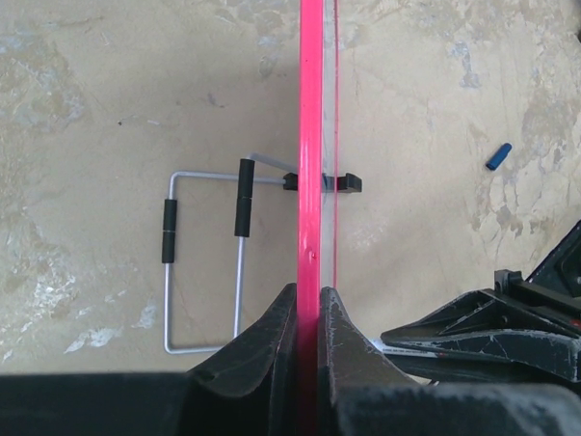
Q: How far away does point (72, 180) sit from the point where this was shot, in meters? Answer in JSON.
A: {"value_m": 0.336}
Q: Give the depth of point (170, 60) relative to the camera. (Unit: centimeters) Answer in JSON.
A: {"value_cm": 36.1}
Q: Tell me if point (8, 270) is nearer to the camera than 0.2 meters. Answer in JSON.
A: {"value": false}
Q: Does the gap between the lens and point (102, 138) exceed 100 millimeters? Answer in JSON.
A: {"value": true}
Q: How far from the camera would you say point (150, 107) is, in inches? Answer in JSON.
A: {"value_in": 14.0}
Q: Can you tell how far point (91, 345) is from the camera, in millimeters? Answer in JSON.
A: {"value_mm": 337}
